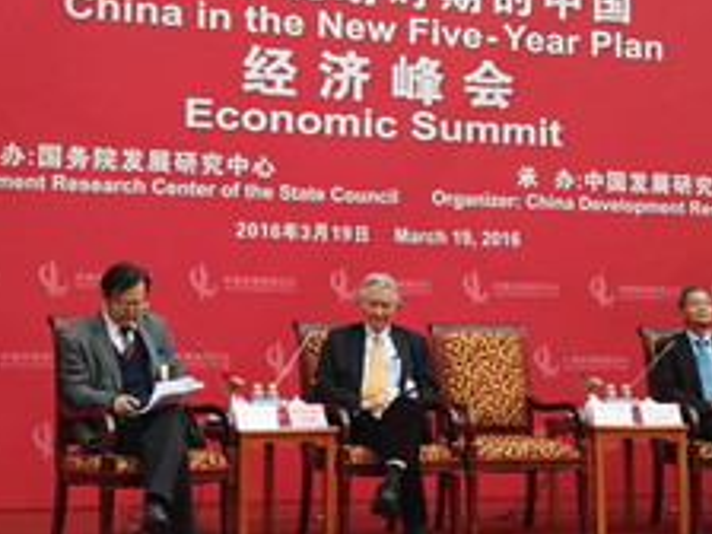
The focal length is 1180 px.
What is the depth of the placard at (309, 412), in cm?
527.0
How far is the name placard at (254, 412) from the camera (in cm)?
512.4
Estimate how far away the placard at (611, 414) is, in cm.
576.9
